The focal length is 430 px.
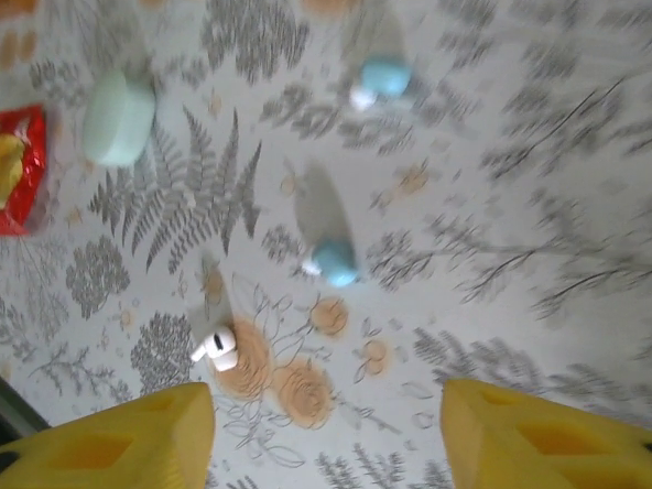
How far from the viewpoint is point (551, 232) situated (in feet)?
0.489

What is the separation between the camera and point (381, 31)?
0.620ft

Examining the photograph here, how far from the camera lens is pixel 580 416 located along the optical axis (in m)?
0.072

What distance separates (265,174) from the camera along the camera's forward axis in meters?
0.218

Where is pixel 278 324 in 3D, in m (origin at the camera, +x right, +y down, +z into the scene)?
(-0.023, 0.038, 0.207)

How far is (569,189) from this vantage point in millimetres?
147

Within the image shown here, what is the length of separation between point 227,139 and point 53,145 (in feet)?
0.627

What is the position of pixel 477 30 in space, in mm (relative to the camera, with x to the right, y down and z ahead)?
(60, -84, 167)

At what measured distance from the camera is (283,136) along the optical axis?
8.43 inches

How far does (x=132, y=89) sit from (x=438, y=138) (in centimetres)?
18.5

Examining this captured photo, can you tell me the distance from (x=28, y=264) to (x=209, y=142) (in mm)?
215

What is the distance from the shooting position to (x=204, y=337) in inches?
9.18

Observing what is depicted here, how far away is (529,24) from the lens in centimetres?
15.7

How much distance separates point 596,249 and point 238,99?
183mm

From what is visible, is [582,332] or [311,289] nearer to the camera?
[582,332]

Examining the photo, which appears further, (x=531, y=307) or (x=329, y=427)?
(x=329, y=427)

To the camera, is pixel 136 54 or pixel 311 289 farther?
pixel 136 54

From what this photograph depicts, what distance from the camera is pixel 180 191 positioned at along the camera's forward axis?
25.2 cm

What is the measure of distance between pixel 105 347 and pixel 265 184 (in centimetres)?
16.3

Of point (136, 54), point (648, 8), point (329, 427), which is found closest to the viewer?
point (648, 8)

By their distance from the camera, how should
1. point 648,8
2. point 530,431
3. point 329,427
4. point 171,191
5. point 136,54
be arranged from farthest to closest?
point 136,54, point 171,191, point 329,427, point 648,8, point 530,431

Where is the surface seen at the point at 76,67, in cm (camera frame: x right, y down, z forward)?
(-19.3, -13.6, 32.5)

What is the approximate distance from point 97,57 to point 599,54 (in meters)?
0.319
